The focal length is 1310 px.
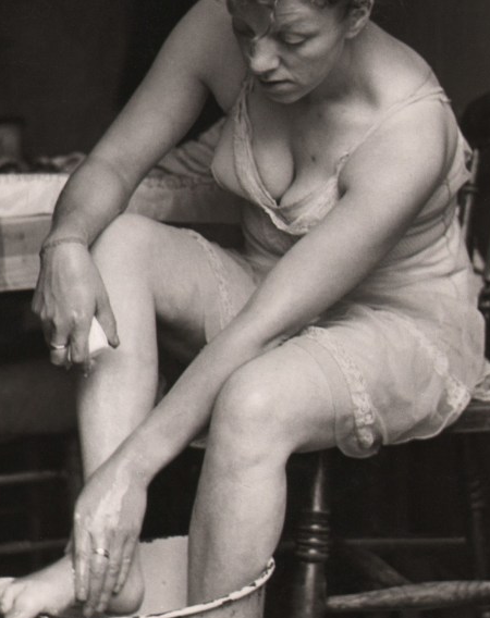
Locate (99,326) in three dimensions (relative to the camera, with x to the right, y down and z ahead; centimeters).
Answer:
(-19, 2, 170)

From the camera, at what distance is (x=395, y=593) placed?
196cm

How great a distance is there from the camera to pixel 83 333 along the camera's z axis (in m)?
1.68

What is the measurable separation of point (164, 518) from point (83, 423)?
84 cm

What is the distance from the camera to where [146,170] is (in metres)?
2.03

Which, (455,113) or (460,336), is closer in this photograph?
(460,336)

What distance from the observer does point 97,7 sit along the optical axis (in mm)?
4851

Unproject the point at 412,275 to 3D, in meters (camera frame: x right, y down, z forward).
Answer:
(0.26, -0.05, 2.04)

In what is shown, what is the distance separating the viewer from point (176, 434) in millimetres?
1657

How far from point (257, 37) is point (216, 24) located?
30 cm

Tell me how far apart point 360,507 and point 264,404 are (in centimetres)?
117

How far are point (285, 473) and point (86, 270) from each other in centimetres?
40

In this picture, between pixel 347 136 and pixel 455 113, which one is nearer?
pixel 347 136

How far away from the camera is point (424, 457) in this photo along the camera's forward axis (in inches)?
110

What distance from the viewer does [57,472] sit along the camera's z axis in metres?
2.80

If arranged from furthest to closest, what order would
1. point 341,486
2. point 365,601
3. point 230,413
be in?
point 341,486
point 365,601
point 230,413

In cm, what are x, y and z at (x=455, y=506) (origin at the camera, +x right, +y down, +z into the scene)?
(43, 40, 266)

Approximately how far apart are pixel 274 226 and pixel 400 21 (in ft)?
3.72

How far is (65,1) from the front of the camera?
4.85 metres

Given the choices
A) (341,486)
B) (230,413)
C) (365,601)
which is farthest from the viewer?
(341,486)

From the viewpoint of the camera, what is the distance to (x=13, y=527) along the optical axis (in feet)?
11.4

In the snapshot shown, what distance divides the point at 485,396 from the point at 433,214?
0.30m
